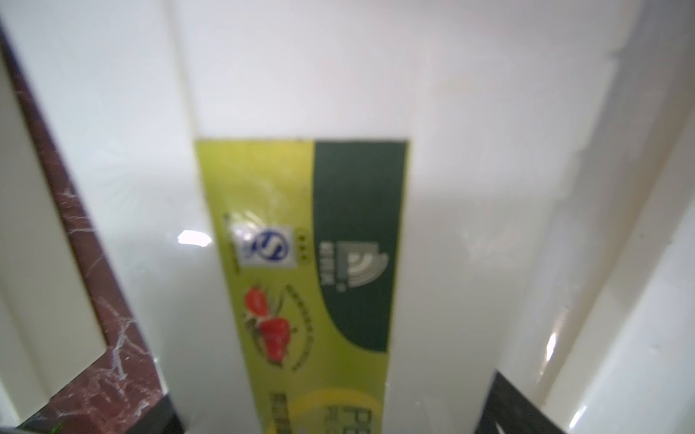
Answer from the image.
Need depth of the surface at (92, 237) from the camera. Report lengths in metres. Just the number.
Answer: 0.243
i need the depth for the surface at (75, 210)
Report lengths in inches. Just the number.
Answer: 9.4
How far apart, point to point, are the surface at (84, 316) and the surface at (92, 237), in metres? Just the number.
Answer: 0.081
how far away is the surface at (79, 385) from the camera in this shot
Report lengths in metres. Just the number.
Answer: 0.299
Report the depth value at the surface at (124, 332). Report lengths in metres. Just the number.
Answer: 0.269
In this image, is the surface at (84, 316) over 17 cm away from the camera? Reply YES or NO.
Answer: YES.
